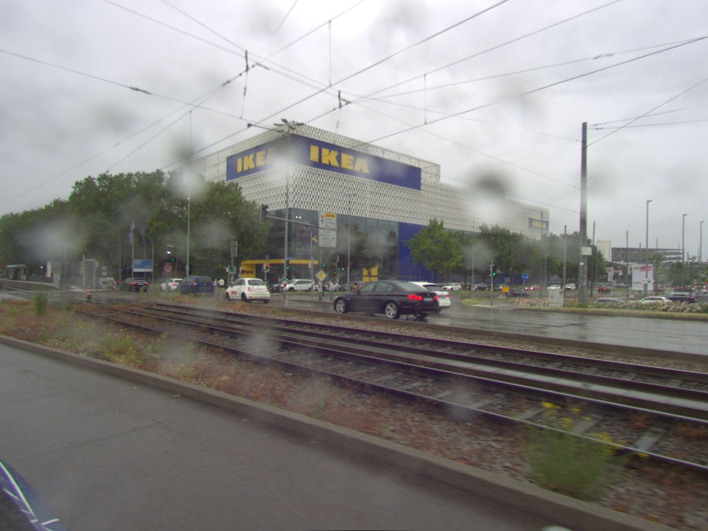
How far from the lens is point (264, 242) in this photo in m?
74.0

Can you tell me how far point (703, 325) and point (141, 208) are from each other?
81.4 m

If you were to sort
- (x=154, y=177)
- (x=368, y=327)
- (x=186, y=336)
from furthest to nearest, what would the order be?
(x=154, y=177) > (x=368, y=327) > (x=186, y=336)

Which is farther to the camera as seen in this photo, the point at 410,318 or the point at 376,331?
the point at 410,318

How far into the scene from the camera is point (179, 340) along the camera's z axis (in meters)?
11.5

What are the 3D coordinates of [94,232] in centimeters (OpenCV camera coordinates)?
(-4453, -557, 7669)

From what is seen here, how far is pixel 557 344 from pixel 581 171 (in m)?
22.0

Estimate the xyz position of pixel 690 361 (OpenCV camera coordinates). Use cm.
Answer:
(652, 182, 843)

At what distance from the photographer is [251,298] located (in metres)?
25.4

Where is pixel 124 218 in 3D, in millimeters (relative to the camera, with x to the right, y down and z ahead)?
(-40203, -8037, 78189)

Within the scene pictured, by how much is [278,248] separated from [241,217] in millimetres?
40373

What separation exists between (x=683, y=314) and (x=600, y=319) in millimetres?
3738

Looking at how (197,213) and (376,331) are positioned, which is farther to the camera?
(197,213)

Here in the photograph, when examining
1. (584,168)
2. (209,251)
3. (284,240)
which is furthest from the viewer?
(209,251)

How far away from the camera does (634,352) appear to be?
9.17m

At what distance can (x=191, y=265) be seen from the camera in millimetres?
68264

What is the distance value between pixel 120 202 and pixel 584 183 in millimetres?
75695

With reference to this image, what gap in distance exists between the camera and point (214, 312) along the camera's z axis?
2234 cm

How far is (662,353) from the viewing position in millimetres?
8821

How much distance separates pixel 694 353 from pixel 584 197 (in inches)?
882

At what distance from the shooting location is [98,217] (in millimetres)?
76042

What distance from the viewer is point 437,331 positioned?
43.1 ft

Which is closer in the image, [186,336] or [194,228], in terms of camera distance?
[186,336]
